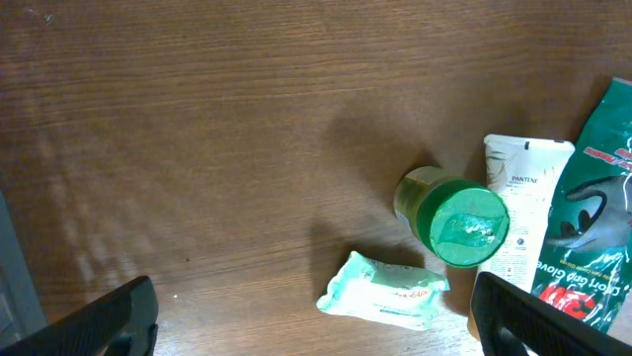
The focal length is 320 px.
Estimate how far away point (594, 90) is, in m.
0.316
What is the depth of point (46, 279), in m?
0.305
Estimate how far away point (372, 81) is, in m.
0.294
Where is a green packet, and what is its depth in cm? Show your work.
Pixel: (385, 293)
Edge pixels: (331, 280), (436, 306)
Apparent size = sqrt((436 - 331)**2 + (306 - 280)**2) = 108 px
Actual size ~ 10.9 cm
Distance = focal length * actual size / apparent size = 320 * 10.9 / 108 = 32.3 cm
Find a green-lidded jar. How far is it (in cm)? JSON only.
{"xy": [452, 213], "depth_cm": 23.9}
